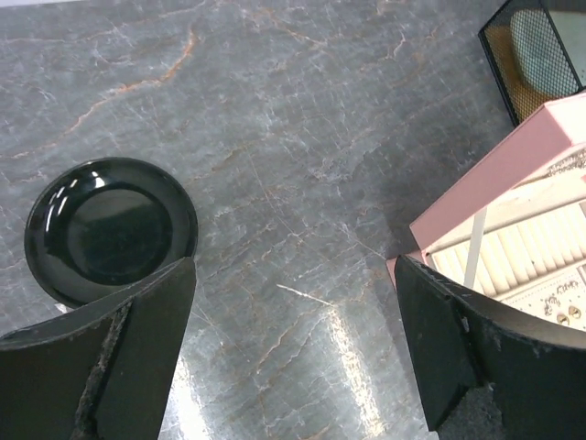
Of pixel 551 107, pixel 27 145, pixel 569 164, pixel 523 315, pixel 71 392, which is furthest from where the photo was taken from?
pixel 27 145

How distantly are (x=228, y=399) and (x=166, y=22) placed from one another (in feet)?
1.377

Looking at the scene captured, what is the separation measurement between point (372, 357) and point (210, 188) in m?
0.250

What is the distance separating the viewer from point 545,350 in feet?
0.200

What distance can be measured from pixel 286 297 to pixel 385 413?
6.26 inches

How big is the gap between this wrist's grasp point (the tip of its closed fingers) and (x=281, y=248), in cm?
23.8

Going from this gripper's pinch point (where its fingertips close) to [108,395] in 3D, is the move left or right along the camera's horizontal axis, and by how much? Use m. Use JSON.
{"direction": "left", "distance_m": 0.043}

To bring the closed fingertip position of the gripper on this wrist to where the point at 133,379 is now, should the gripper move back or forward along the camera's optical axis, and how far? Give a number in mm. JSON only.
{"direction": "back", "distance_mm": 54}

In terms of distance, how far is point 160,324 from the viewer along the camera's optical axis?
0.112 m

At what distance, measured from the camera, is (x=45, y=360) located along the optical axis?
6.2 centimetres

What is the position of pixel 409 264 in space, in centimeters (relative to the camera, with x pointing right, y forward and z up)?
(4.3, 13.9, -1.7)

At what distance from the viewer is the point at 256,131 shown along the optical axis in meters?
0.411

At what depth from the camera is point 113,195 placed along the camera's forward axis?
0.354m

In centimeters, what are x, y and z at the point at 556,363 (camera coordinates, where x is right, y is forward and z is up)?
(4.2, 5.8, -2.3)

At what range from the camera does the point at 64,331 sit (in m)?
0.075

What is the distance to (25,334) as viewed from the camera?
0.239 ft

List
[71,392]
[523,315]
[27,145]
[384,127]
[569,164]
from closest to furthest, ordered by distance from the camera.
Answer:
[71,392], [523,315], [569,164], [27,145], [384,127]

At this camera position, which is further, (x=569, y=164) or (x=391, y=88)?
(x=391, y=88)

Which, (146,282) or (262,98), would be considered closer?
(146,282)

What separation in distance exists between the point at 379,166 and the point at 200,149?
0.210 metres

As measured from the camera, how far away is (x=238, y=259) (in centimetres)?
37.4

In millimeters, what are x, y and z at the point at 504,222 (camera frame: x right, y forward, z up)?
(209, 361, -1)

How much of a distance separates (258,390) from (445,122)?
39.7 centimetres

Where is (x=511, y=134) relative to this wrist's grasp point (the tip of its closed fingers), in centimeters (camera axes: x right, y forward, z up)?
(12.9, 6.3, 7.0)

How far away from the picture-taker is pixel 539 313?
35.0cm

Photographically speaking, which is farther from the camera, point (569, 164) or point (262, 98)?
point (262, 98)

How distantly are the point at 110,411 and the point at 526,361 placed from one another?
0.296 feet
